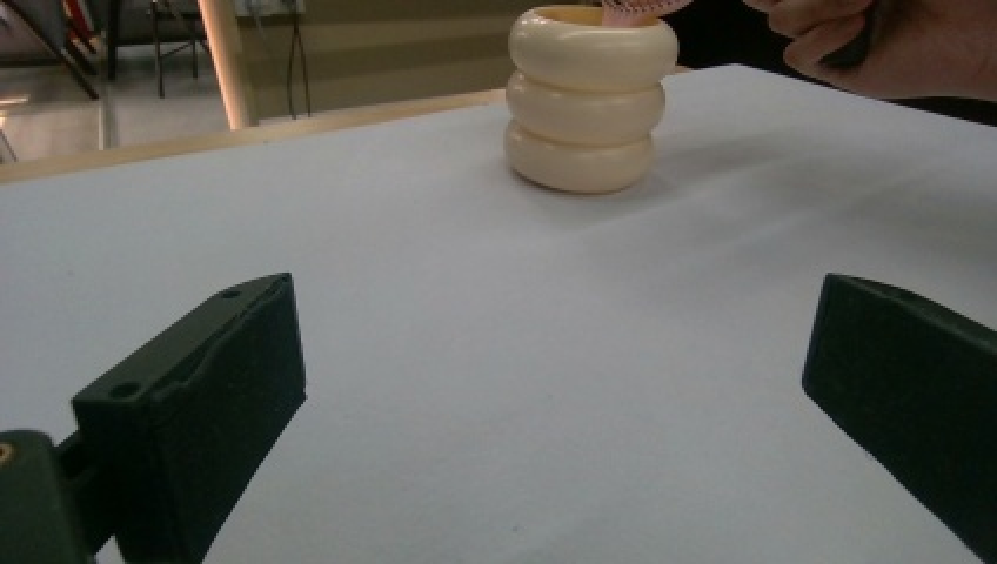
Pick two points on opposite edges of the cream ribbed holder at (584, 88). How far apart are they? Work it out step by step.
Physical span ~ 9.8 cm
Edges: (508, 84), (662, 115)
Span in the image = sqrt((662 - 508)**2 + (115 - 84)**2) = 157 px
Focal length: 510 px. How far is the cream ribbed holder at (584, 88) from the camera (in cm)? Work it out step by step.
Depth = focal length * physical span / span in the image = 510 * 9.8 / 157 = 31.8 cm
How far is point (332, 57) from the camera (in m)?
1.400
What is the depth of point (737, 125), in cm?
46.3
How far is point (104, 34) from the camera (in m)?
2.919
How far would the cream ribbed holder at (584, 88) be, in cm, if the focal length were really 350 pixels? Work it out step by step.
Depth = focal length * physical span / span in the image = 350 * 9.8 / 157 = 21.8 cm
